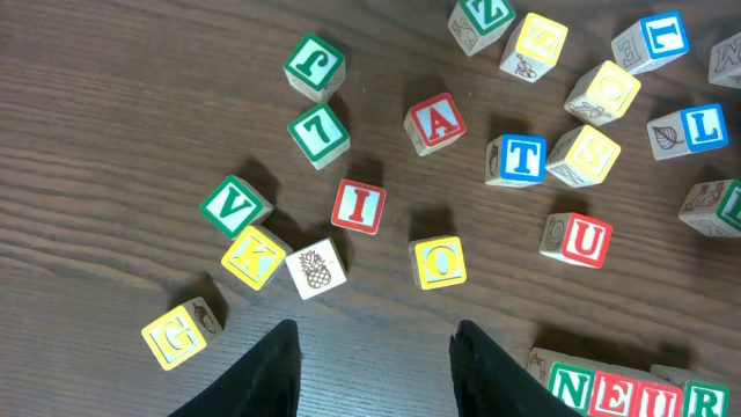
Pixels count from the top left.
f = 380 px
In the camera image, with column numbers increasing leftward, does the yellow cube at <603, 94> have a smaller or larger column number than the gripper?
smaller
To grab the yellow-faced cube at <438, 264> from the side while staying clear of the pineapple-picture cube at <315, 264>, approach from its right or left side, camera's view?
right
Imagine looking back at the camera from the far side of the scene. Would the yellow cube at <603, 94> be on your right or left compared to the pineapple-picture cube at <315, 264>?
left
